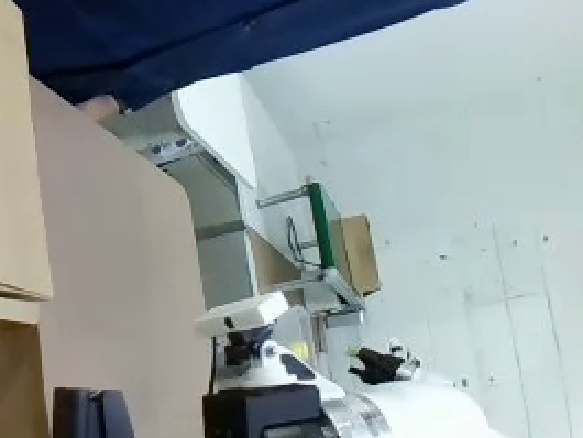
Operator: Work out how far the spot at pixel (447, 293) is from the camera's viewpoint. I need it in feet.
Robot: 11.1
Operator: I'd like the distance from the camera to the spot at pixel (456, 130). I need it in feet.
Robot: 11.6
Operator: Work out how far the spot at pixel (133, 80) is from the camera's viewpoint. I need it in feet.
Robot: 3.0
Operator: Now find how far the spot at pixel (456, 130) is from the spot at pixel (133, 80). I need it in feet.
Robot: 9.2
Operator: If you stretched a string from the spot at pixel (139, 1) straight to the spot at pixel (520, 403), how long would it be (feet)?
Robot: 9.3
Operator: distance camera the spot at pixel (139, 1)
I need it in feet.
Robot: 2.6
